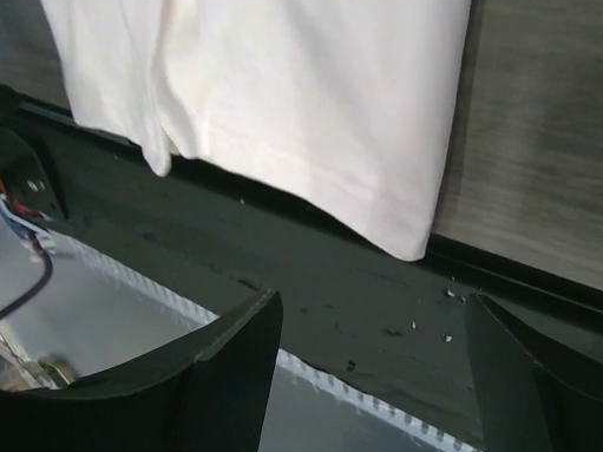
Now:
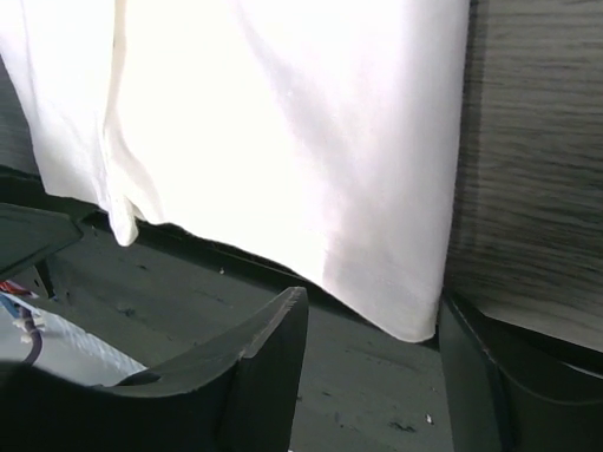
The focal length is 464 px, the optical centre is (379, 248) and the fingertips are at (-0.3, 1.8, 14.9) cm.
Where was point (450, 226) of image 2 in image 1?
[442, 172]
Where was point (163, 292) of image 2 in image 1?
[184, 218]
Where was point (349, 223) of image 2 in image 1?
[362, 166]
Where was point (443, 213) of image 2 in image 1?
[438, 162]
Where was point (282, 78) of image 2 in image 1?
[315, 44]
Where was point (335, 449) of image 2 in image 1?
[333, 351]
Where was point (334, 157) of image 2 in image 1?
[354, 113]
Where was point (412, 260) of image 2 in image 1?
[411, 197]
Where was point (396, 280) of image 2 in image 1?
[398, 212]
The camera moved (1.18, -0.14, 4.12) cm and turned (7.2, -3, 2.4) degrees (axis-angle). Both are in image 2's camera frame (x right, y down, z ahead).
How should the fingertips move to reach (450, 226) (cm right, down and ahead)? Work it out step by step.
In image 1: (442, 172)
Lens distortion: small
With the camera's turn undone = (442, 172) rotated by (-7.2, 3, -2.4) degrees = (464, 228)
Shift in x = 464 - 450 = 14 px
Pixels from centre = 464 - 379 = 85 px
Depth = (focal length * move right - pixels from centre * move ahead) / shift = (464 * 1.18 - 85 * 4.12) / 14 = (547.52 - 350.2) / 14 = 197.32 / 14 = 14.1 cm
Right of the camera = (x - centre x) * depth / focal length = (450 - 379) * 14.1 / 464 = 2.2 cm
Down from the camera = (y - centre y) * depth / focal length = (226 - 248) * 14.1 / 464 = -0.7 cm
From the fingertips = (right, down, depth) - fingertips = (2.2, -0.7, 14.1) - (-0.3, 1.8, 14.9) = (2.5, -2.5, -0.8) cm
Between the fingers? no
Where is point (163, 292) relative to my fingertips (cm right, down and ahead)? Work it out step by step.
In image 1: (184, 218)
Lens distortion: small
With the camera's turn undone = (184, 218) rotated by (-7.2, 3, -2.4) degrees = (212, 284)
Shift in x = 212 - 163 = 49 px
Pixels from centre = 212 - 379 = -167 px
Depth = (focal length * move right - pixels from centre * move ahead) / shift = (464 * 1.18 - (-167) * 4.12) / 49 = (547.52 - (-688.04)) / 49 = 1235.56 / 49 = 25.2 cm
Right of the camera = (x - centre x) * depth / focal length = (163 - 379) * 25.2 / 464 = -11.7 cm
Down from the camera = (y - centre y) * depth / focal length = (292 - 248) * 25.2 / 464 = 2.4 cm
From the fingertips = (right, down, depth) - fingertips = (-11.7, 2.4, 25.2) - (-0.3, 1.8, 14.9) = (-11.4, 0.6, 10.3) cm
Between the fingers? no
